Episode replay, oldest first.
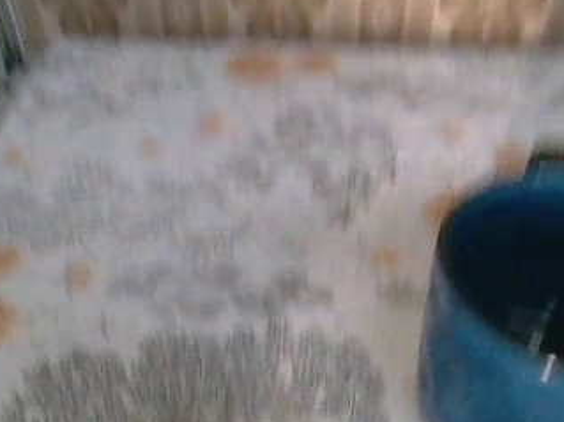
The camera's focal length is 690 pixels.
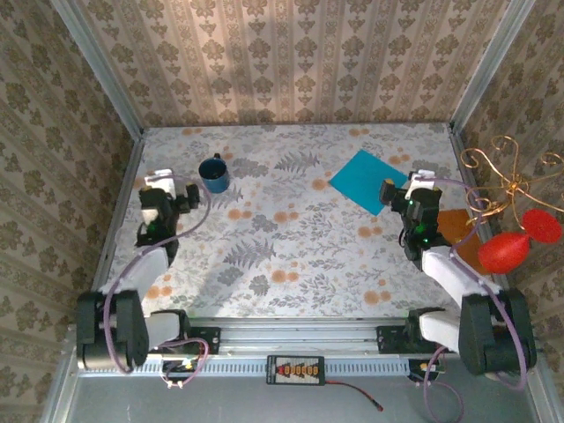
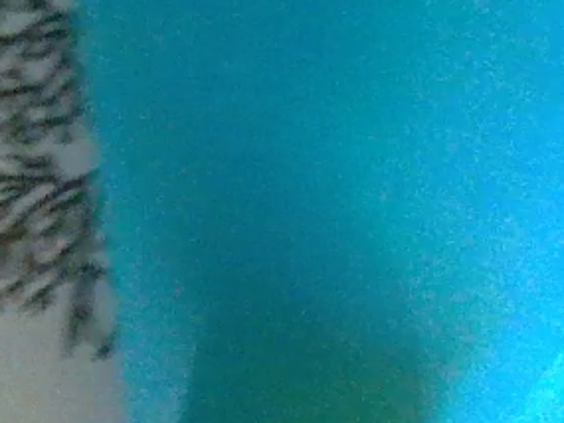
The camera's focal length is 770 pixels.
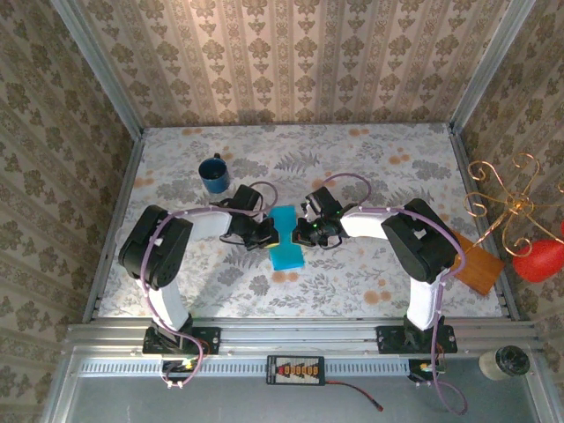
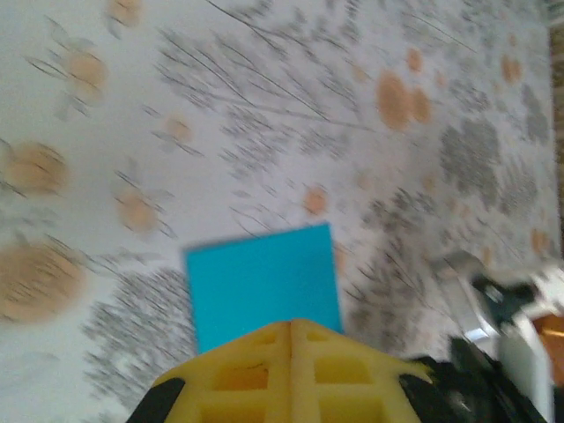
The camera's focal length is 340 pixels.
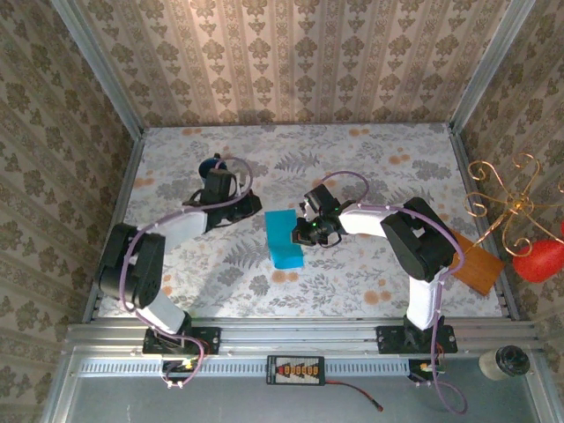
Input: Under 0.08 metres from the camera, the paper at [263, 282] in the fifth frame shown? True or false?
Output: False
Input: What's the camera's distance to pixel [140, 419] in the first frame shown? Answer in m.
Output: 0.271 metres
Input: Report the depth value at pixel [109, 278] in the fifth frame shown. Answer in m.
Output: 0.135 metres
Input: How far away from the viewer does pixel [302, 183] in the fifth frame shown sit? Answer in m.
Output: 0.203 metres
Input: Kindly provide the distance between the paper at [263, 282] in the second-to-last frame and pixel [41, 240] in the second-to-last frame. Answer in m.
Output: 0.100 metres
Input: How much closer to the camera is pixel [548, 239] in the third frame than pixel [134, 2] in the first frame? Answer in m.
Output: 0.405 metres
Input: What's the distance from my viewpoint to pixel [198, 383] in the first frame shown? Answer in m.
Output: 0.283 metres
